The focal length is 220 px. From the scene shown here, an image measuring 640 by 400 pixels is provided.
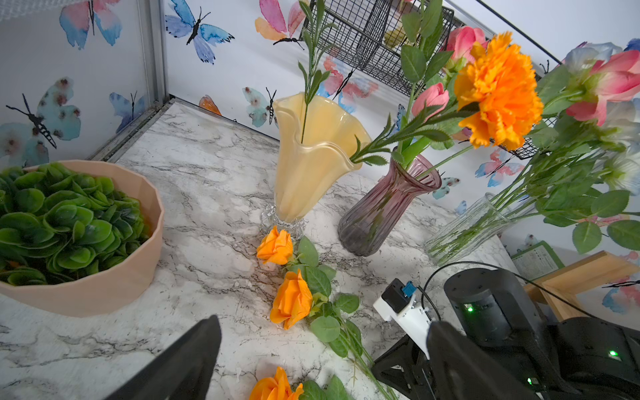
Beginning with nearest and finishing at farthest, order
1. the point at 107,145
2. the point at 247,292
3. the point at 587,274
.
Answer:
the point at 247,292
the point at 107,145
the point at 587,274

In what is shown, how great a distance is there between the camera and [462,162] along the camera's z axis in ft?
2.28

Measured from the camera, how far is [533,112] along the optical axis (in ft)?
0.50

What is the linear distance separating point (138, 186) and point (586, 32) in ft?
2.90

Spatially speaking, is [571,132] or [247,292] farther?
[571,132]

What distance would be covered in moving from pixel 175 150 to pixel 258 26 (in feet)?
0.97

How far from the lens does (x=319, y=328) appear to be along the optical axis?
32.5 cm

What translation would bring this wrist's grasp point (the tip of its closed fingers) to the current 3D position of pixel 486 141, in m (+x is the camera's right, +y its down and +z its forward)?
(0.119, -0.093, 0.069)

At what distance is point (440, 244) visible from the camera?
566mm

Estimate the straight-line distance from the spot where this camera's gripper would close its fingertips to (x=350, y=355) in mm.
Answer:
316

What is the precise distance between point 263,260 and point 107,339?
204 mm

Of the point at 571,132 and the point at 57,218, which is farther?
the point at 571,132

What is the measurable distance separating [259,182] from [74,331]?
0.33 m

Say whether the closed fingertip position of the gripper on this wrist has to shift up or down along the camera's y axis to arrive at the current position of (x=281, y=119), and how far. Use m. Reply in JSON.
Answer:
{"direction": "up", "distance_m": 0.149}

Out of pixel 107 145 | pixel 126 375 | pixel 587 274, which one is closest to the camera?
pixel 126 375

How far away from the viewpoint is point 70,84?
0.35m

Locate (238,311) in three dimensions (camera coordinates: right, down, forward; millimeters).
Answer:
(-124, 147, 328)

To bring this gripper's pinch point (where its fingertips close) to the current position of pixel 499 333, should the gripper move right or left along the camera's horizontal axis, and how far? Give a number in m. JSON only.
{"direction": "right", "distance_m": 0.173}

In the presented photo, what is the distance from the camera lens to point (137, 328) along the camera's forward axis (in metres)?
0.27

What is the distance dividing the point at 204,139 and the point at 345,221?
0.36m

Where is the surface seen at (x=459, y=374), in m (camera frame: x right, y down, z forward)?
(0.046, 0.054, 0.075)

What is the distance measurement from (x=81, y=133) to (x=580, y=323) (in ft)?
2.38

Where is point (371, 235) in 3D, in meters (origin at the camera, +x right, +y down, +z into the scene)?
(0.096, 0.059, 0.440)

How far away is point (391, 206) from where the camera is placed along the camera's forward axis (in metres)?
0.40

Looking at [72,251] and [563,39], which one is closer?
[72,251]

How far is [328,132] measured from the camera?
1.187ft

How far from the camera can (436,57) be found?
1.025 ft
